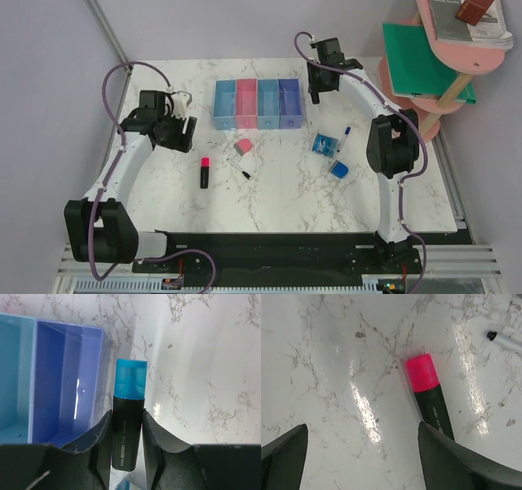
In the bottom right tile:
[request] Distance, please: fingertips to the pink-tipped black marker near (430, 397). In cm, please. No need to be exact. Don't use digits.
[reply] twelve centimetres
